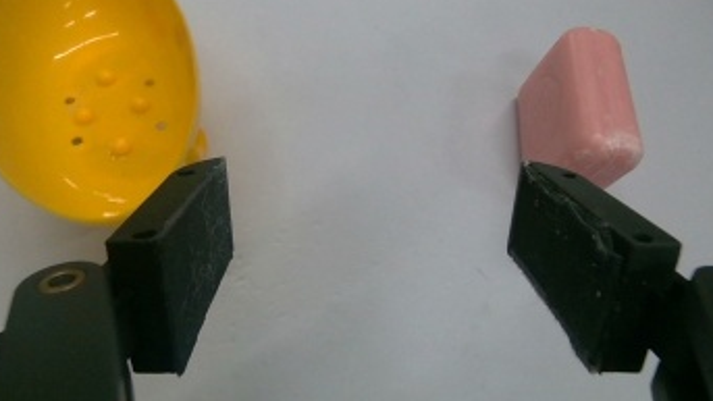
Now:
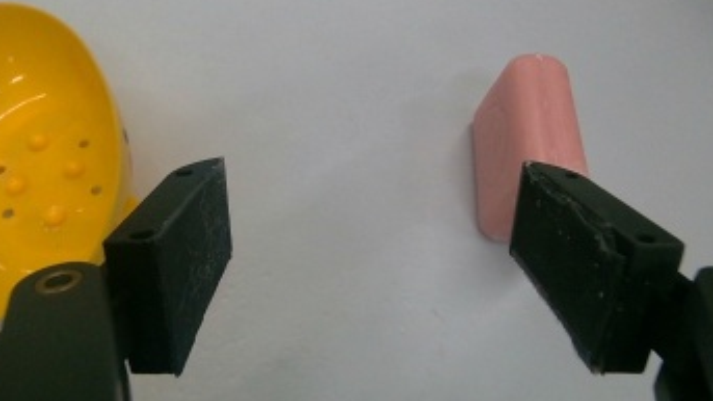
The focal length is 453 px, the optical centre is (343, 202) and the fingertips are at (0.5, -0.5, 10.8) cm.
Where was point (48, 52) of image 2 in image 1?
out of view
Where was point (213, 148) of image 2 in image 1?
[269, 105]
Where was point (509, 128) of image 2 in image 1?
[562, 96]
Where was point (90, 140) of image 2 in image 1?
[156, 80]
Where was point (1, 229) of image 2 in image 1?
[71, 154]
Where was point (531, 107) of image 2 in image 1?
[585, 75]
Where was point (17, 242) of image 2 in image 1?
[86, 166]
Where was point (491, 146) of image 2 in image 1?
[539, 116]
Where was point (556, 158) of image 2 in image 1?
[609, 124]
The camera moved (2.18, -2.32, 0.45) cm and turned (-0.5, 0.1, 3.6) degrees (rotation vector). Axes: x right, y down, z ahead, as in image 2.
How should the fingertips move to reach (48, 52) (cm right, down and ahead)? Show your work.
In image 1: out of view, so can't triangulate
Estimated depth ≈ 18.3 cm
Right of the camera = (x - centre x) × depth / focal length = (48 - 343) × 18.3 / 453 = -11.9 cm
Down from the camera = (y - centre y) × depth / focal length = (52 - 202) × 18.3 / 453 = -6.1 cm
From the fingertips = (right, down, depth) - fingertips = (-11.9, -6.1, 18.3) - (0.5, -0.5, 10.8) = (-12.4, -5.6, 7.5) cm
Is that point where the fingertips would close? no
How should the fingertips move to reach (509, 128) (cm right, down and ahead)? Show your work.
In image 1: (562, 96)
Lens distortion: small
Without the rotation = (562, 96) rotated by (0.5, -0.1, -3.6) degrees = (554, 78)
Disparity in y = 78 - 128 = -50 px
Pixels from centre = 78 - 202 = -124 px
Depth = (focal length × move down - pixels from centre × move ahead) / disparity = (453 × (-2.32) - (-124) × 0.45) / (-50) = (-1050.96 - (-55.8)) / (-50) = -995.16 / (-50) = 19.9 cm
Right of the camera = (x - centre x) × depth / focal length = (509 - 343) × 19.9 / 453 = 7.3 cm
Down from the camera = (y - centre y) × depth / focal length = (128 - 202) × 19.9 / 453 = -3.3 cm
From the fingertips = (right, down, depth) - fingertips = (7.3, -3.3, 19.9) - (0.5, -0.5, 10.8) = (6.8, -2.8, 9.1) cm
Is that point where the fingertips would close? no
